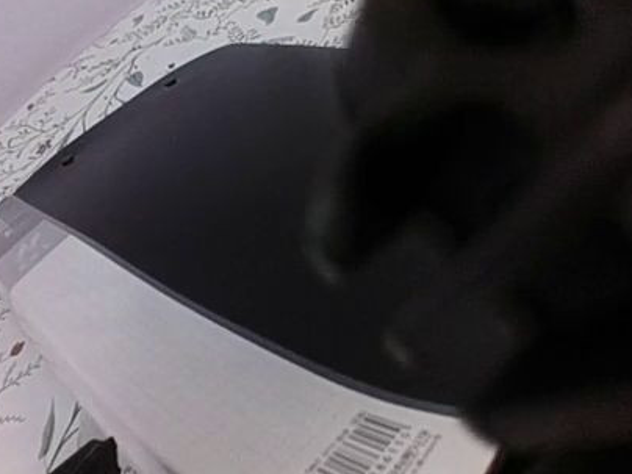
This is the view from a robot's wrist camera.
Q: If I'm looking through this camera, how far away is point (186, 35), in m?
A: 0.423m.
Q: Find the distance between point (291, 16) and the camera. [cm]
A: 39.3cm.
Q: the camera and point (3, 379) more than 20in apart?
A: No.
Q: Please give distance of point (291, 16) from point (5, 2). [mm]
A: 282mm.
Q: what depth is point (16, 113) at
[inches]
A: 16.9in.
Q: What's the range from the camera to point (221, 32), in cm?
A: 40.8cm.
